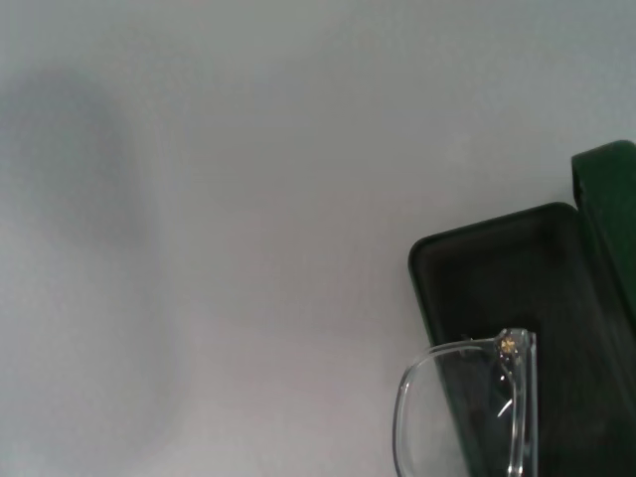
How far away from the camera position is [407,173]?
24.3 centimetres

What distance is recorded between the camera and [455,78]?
0.252 m

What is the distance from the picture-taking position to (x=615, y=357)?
0.214 m

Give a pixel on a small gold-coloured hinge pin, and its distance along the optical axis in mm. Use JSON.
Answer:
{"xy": [508, 345], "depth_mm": 215}

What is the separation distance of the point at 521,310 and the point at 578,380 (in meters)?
0.031

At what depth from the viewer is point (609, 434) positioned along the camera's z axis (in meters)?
0.211

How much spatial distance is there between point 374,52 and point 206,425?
16.6 cm

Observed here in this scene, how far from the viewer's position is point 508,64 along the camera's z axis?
0.825ft

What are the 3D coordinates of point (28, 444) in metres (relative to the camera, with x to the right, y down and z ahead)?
(-0.112, 0.077, 0.230)

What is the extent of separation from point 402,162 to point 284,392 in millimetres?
102

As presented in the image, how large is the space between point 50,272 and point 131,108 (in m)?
0.077

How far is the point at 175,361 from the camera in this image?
0.763 ft

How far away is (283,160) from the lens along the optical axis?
249 mm

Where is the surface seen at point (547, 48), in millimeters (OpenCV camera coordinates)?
(92, -80, 252)

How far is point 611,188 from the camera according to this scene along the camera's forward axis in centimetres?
16.1
